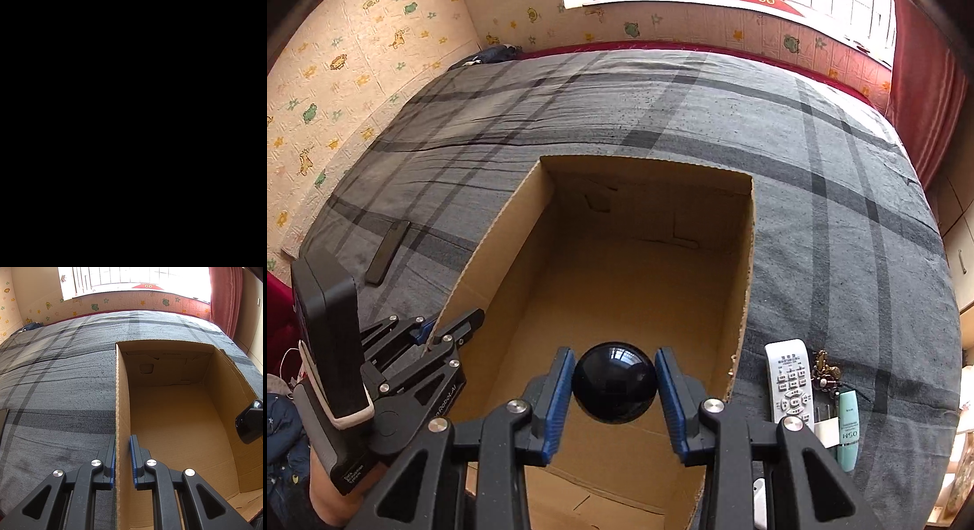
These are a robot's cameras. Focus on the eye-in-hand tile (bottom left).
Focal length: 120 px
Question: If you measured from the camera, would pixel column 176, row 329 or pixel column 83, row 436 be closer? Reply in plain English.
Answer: Pixel column 83, row 436 is in front.

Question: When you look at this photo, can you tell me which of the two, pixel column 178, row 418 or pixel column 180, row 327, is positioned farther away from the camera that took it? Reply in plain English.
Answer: The more distant is pixel column 180, row 327.

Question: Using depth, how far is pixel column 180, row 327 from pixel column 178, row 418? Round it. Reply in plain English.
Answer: Looks like 0.57 m.

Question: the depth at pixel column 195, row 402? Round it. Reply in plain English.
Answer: Maybe 0.25 m.

